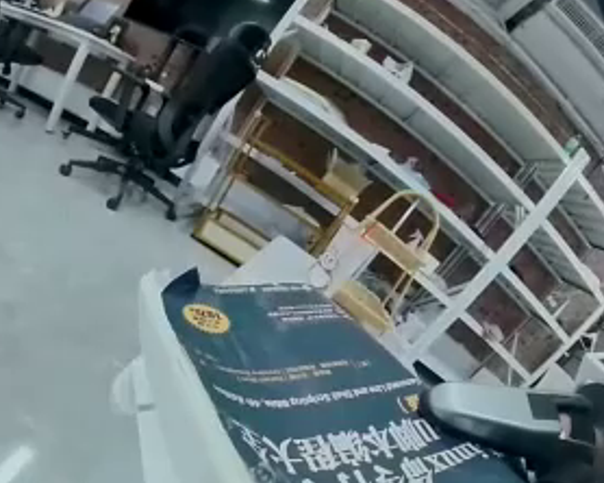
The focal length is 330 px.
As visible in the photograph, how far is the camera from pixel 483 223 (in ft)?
8.668

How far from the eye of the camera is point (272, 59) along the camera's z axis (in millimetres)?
2274

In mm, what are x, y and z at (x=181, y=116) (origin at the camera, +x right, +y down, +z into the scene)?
(-595, -663, 1653)

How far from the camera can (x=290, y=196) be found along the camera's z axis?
98.64 inches

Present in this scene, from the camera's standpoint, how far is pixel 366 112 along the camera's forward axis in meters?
2.448

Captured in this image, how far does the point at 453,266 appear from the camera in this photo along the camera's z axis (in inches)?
107.48

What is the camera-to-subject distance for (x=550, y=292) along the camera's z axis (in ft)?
8.289

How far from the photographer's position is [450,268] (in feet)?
8.947

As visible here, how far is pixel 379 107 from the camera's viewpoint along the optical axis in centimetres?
244.6

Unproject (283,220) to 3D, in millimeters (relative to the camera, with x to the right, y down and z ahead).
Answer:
(-129, -149, 2388)

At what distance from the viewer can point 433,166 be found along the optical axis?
2553 millimetres

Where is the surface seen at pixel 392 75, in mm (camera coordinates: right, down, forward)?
(536, -1007, 1972)
